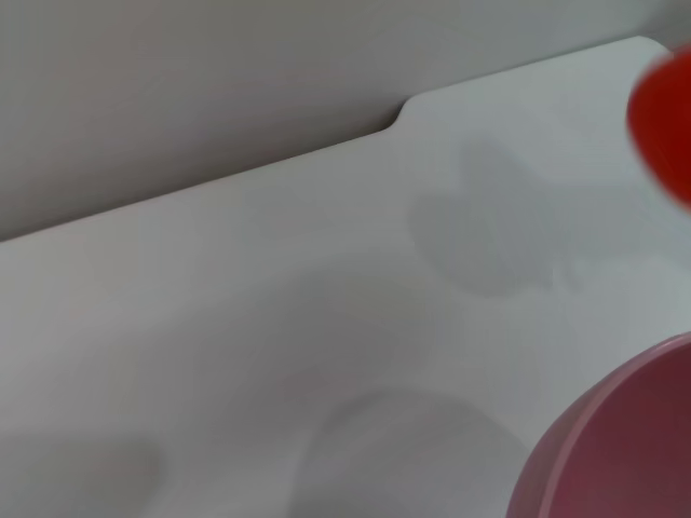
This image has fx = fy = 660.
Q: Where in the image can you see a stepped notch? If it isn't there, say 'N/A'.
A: <402, 107>
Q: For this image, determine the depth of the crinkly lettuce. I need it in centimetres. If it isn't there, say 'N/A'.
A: N/A
